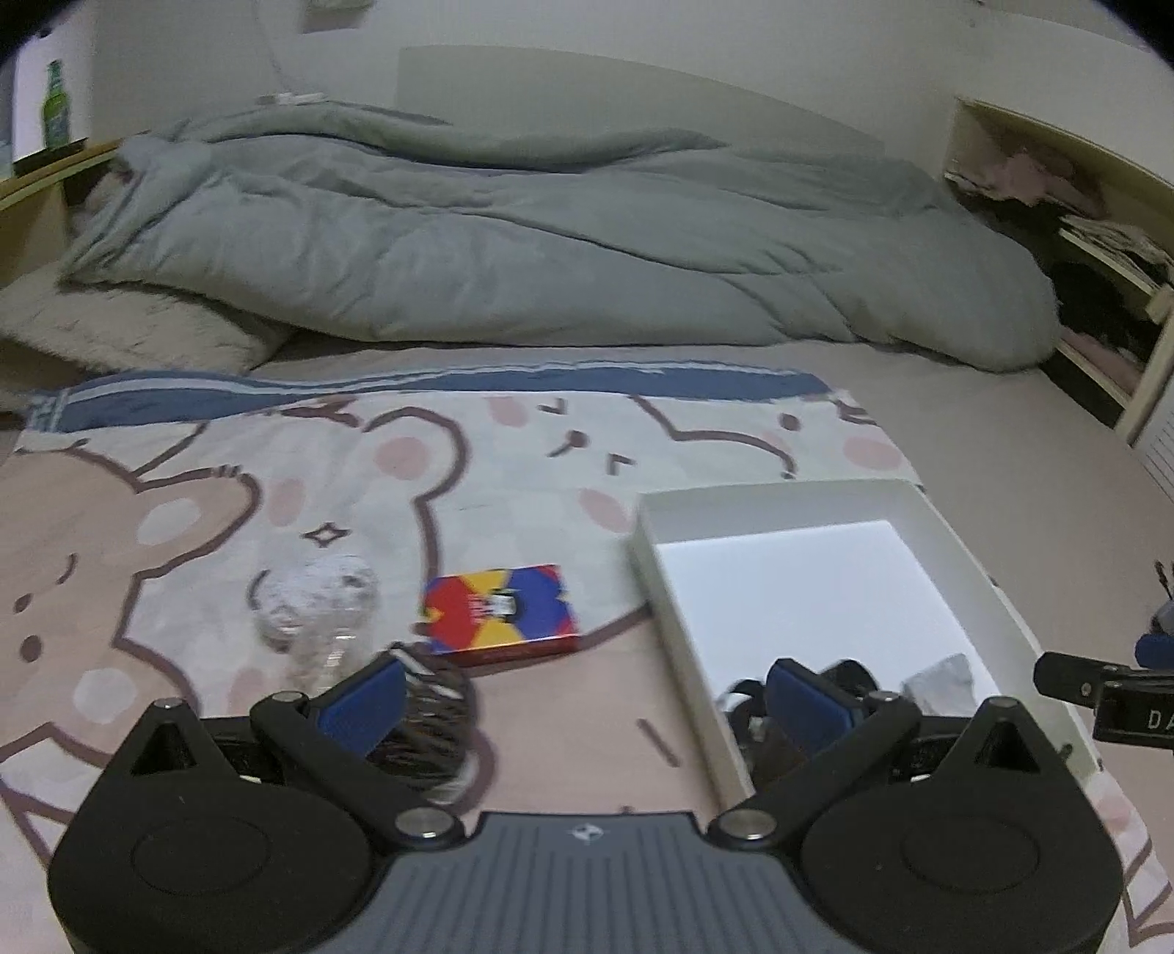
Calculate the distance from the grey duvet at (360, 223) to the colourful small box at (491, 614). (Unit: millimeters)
It's about 533 millimeters.
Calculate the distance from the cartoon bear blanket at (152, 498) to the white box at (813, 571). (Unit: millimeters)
It's about 568 millimeters.
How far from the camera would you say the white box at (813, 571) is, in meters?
Its depth is about 0.414 meters.
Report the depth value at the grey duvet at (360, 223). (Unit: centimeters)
Looks like 55.5 centimeters.
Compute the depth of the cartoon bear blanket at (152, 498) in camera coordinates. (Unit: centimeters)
Somewhere near 37.1 centimeters.
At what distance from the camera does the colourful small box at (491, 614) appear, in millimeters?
Depth: 338 millimeters.
